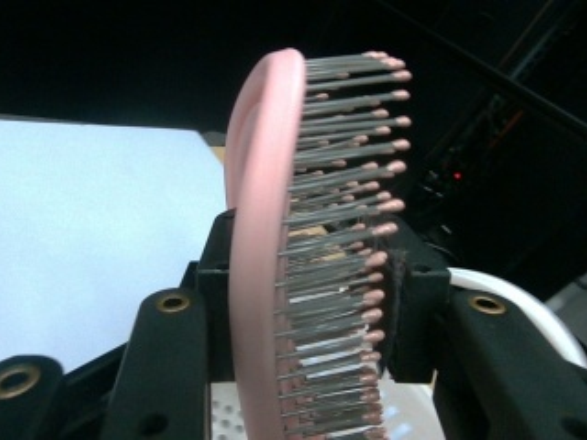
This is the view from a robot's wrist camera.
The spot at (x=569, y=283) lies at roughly 1.36 m from the camera.
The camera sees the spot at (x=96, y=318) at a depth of 0.23 m.
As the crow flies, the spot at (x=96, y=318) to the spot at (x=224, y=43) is 1.22 m.
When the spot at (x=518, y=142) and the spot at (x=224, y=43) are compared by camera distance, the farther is the spot at (x=518, y=142).
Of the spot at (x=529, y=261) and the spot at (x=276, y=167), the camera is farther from the spot at (x=529, y=261).
